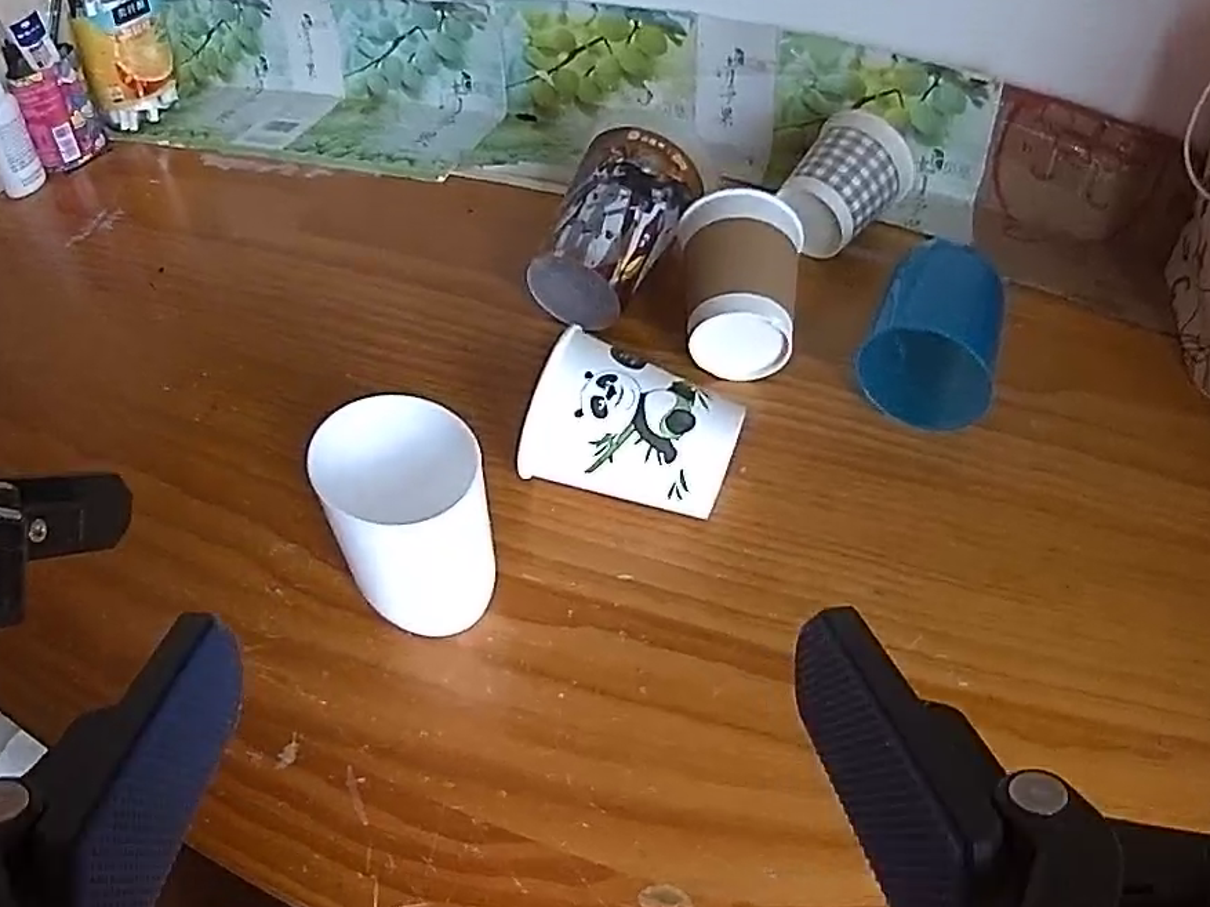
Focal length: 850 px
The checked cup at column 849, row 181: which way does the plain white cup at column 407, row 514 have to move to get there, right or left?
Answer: right
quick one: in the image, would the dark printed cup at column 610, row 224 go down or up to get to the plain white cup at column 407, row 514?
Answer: down
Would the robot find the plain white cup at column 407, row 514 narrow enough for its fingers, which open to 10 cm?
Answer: yes
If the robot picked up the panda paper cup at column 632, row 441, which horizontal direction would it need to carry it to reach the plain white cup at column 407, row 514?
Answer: left
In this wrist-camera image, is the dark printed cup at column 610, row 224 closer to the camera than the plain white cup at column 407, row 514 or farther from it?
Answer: farther
